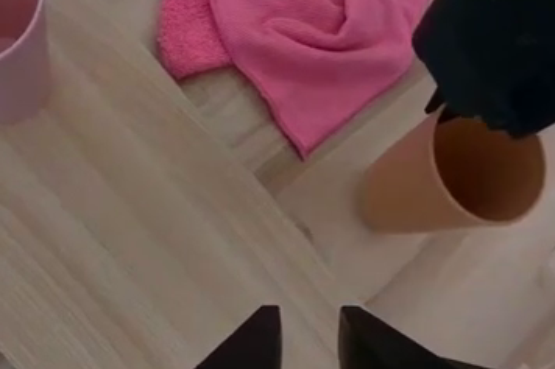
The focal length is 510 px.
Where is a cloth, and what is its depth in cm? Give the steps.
Pixel: (312, 33)
Opposite edges: (160, 49), (409, 63)
Size in the image = sqrt((409 - 160)^2 + (63 - 49)^2) = 249 px
Actual size: about 20.8 cm
Distance from the camera = focal length * actual size / size in the image = 510 * 20.8 / 249 = 42.6 cm
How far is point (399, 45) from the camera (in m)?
0.424
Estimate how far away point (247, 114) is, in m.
0.403
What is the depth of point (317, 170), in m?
0.414
